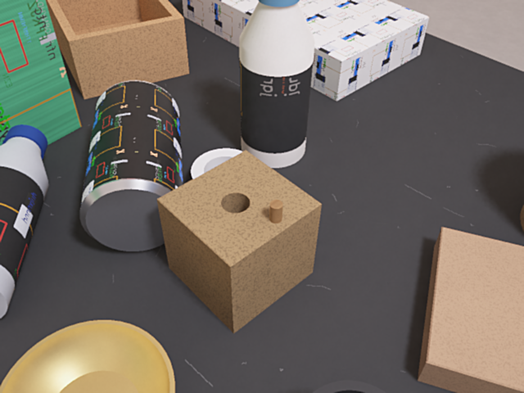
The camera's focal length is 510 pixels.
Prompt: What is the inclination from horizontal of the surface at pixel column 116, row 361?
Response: approx. 39°

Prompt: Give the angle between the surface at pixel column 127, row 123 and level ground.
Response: approx. 1°

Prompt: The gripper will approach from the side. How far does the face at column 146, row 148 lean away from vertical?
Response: approx. 68°

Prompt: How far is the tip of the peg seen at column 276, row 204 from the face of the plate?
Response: approx. 1.2 cm

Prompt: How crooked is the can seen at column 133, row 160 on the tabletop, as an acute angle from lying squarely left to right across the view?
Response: approx. 82°

